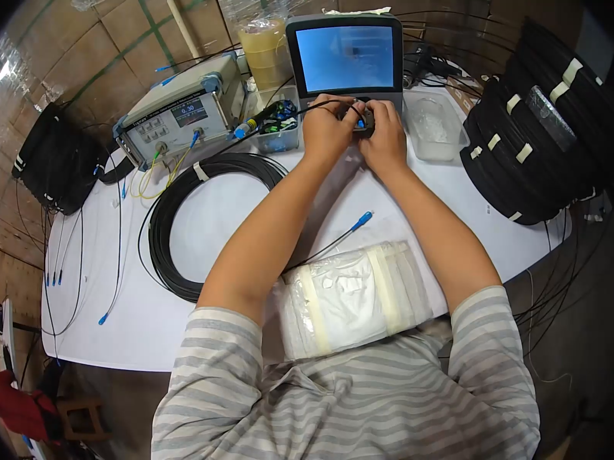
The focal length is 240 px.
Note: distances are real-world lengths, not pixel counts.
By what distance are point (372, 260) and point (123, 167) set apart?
0.713 m

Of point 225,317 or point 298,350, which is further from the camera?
point 298,350

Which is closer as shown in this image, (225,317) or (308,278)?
(225,317)

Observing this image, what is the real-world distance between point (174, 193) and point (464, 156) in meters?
0.623

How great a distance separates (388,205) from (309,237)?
0.155m

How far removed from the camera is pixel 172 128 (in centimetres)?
42.1

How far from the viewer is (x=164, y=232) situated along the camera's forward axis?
42.5 centimetres

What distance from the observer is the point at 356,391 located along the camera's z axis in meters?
0.275

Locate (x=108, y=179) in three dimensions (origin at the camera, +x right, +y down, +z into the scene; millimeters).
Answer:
(-636, -167, 548)

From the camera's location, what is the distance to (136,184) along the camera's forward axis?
529 mm

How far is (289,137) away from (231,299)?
1.214 feet

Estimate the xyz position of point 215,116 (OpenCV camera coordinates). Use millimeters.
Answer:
(-190, -237, 427)

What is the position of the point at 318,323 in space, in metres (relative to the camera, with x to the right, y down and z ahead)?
(0.017, 0.132, 0.315)

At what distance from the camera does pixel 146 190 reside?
518mm

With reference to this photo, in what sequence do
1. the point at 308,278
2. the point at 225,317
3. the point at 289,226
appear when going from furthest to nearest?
the point at 308,278
the point at 289,226
the point at 225,317

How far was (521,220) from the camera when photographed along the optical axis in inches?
13.00

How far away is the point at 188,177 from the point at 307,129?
0.280 meters

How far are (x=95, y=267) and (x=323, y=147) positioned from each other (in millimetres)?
670

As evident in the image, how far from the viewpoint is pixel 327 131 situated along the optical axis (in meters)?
0.335

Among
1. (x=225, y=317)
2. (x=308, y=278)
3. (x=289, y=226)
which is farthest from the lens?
(x=308, y=278)

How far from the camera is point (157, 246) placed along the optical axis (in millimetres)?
394

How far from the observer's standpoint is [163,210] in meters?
0.423

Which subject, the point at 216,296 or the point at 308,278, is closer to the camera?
the point at 216,296
